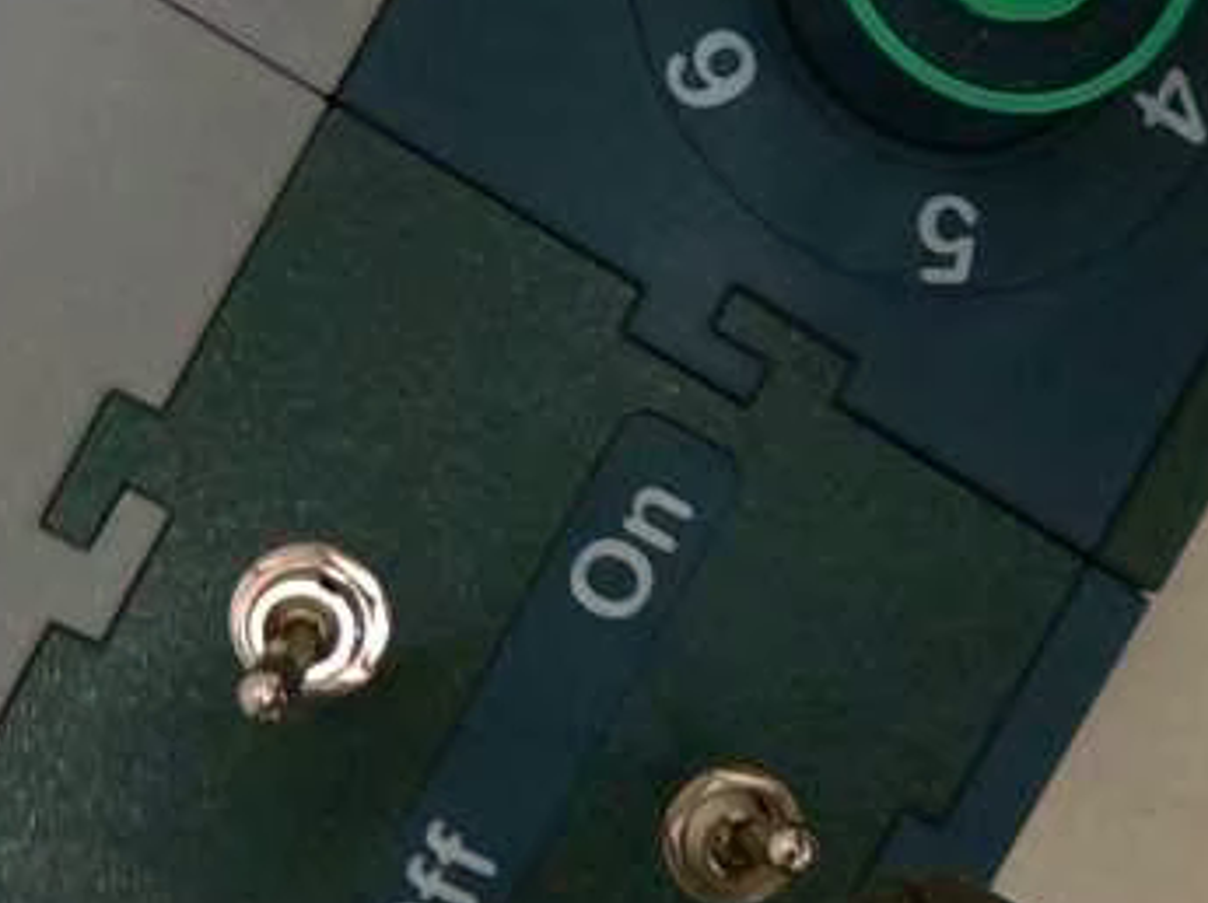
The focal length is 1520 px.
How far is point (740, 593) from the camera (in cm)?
17.5
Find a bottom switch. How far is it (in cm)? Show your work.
Location: (740, 845)
Endpoints: (665, 871), (797, 805)
Size in the image = √((797 - 665)² + (871 - 805)²) = 148 px
Physical size ≈ 1.7 cm
Distance = focal length × physical size / size in the image = 1520 × 1.7 / 148 = 17.5 cm
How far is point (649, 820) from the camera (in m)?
0.177
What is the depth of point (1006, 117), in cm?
15.4
